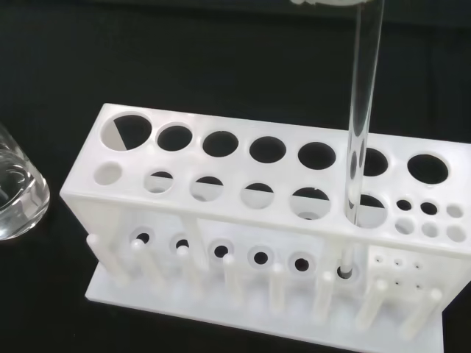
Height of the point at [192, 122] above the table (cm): 9
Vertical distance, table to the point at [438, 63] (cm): 0
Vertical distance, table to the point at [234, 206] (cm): 9
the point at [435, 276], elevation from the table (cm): 3
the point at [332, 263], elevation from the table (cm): 5
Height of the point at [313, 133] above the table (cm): 9
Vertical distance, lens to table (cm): 30
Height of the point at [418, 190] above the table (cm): 9
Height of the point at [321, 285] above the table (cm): 6
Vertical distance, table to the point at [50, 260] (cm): 0
